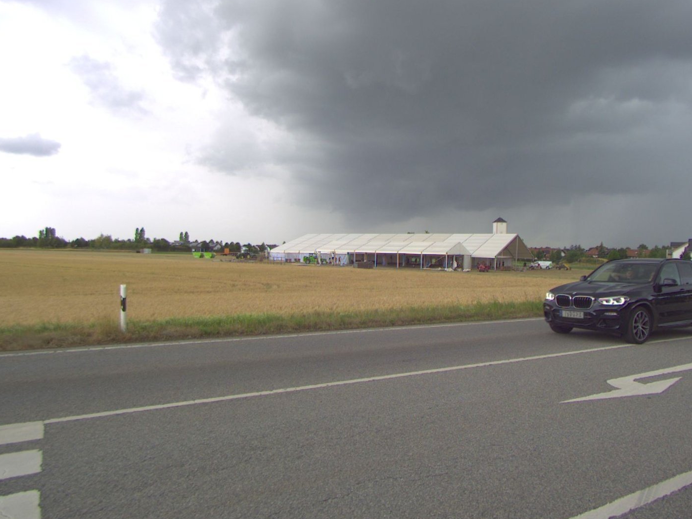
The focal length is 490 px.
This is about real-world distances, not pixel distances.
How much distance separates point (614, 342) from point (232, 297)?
1205 centimetres

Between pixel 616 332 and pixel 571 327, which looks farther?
pixel 571 327

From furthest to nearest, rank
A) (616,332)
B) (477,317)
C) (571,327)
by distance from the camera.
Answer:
(477,317) > (571,327) > (616,332)

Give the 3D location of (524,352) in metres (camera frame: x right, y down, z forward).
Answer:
(2.95, 1.47, 8.13)

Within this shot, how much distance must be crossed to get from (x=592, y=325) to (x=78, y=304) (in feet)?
46.3

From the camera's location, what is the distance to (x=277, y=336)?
30.6ft

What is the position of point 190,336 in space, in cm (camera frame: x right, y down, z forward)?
(-289, 138, 902)

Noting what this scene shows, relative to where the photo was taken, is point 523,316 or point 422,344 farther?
point 523,316

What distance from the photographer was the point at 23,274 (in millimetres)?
30998

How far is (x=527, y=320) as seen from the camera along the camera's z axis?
12302 mm

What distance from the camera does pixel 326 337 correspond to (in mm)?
9233

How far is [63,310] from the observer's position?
512 inches

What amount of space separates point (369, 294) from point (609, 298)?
10241 millimetres

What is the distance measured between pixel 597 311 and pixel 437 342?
4290 mm

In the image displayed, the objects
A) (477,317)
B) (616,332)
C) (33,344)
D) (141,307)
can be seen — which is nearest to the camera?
(33,344)

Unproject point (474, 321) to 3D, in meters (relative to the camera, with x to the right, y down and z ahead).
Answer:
(3.15, 1.46, 12.05)

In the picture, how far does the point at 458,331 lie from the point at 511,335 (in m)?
1.07

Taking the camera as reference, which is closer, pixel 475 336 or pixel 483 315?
pixel 475 336

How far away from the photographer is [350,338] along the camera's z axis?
30.1 ft

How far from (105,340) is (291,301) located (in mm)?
8036

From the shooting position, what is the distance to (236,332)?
31.4ft

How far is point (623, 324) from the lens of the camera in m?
12.0

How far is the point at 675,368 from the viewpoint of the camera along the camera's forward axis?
275 inches
